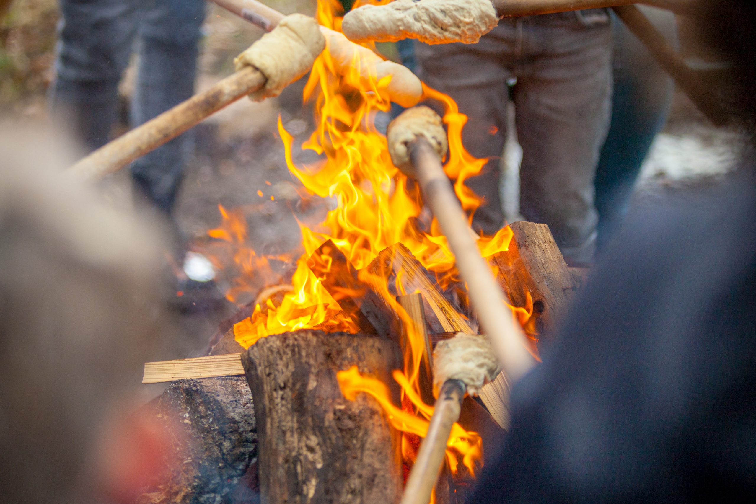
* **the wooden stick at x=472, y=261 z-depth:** 50.6cm
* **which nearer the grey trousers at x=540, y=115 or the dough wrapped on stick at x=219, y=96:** the dough wrapped on stick
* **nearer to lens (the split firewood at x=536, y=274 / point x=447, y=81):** the split firewood at x=536, y=274
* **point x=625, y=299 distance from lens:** 34.5cm
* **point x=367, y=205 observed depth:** 76.9cm
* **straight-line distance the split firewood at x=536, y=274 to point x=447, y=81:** 41.3cm
